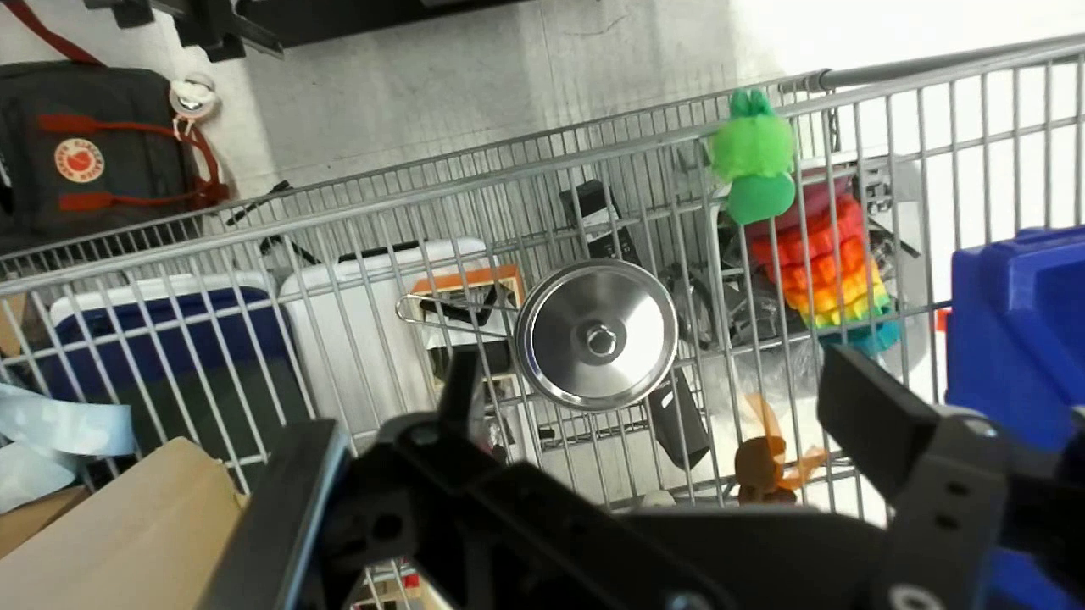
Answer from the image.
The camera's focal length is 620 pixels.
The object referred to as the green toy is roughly 7.6 cm long.
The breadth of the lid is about 10.1 cm.
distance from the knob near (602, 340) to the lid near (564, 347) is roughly 2.4 cm
